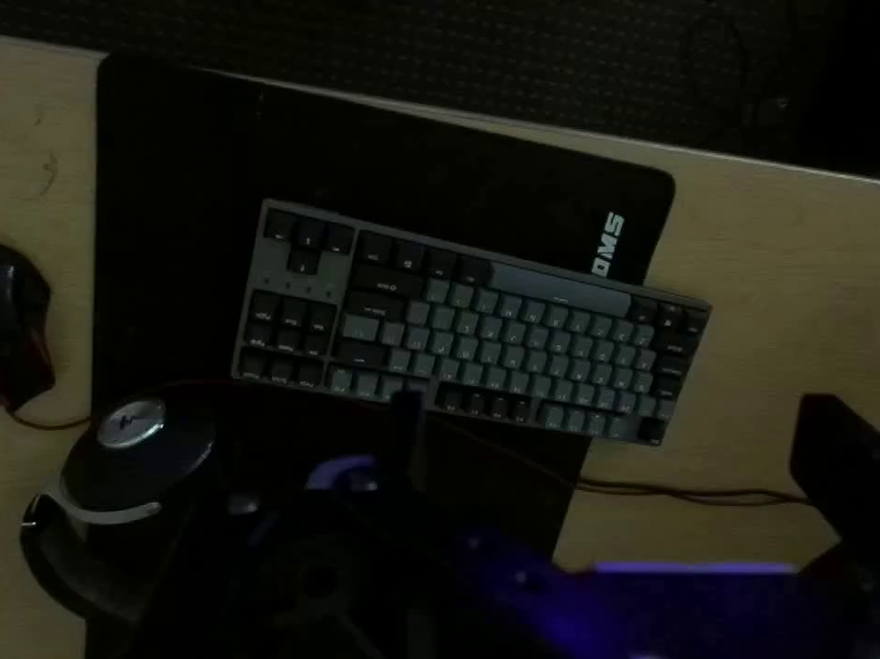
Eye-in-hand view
Q: The keyboard — how wide is it in reality? Round it.
A: That'd be about 13 centimeters.
Q: What is the maximum extent of the keyboard? Round it.
A: I'd put the keyboard at 35 centimeters.
